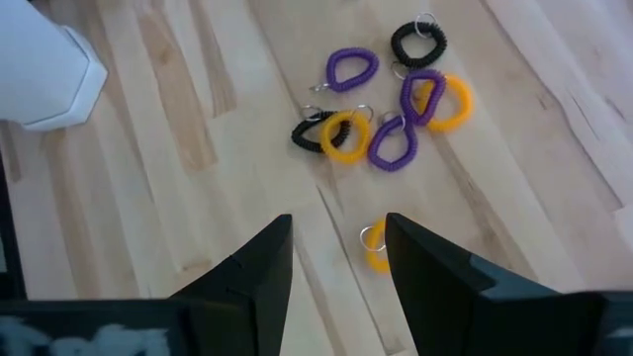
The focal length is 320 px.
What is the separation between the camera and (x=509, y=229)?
0.921ft

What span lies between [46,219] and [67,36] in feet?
0.706

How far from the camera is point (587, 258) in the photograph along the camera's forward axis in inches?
10.45

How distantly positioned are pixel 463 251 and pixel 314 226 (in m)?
0.244

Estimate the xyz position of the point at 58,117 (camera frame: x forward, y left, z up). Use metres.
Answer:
(0.371, 0.297, 0.069)

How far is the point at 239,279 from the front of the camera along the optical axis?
2.51 inches

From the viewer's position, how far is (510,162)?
0.289m

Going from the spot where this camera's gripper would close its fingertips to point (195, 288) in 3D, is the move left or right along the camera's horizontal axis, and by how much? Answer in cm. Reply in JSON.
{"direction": "left", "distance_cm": 3.3}

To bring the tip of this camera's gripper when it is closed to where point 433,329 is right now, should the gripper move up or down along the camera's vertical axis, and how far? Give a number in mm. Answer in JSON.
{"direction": "down", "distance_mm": 17}

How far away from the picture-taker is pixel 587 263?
0.265 meters

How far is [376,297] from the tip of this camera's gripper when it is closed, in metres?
0.212

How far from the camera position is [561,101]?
287 mm

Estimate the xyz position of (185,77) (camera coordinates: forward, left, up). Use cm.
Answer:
(37.2, 15.0, 11.5)

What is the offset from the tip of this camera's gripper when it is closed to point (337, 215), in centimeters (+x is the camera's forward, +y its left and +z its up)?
(20.4, -1.2, -1.9)

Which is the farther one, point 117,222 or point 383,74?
point 117,222

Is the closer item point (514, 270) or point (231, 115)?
point (514, 270)

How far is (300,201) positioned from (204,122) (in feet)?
0.467

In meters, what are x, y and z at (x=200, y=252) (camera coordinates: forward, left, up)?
(0.336, 0.119, -0.079)

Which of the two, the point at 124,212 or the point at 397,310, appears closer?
the point at 397,310

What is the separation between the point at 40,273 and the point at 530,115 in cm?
55.1

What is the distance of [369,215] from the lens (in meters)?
0.307

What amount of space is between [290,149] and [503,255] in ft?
0.722

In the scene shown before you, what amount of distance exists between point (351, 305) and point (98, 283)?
0.920ft

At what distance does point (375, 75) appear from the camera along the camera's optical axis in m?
0.326

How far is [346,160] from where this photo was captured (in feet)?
1.024
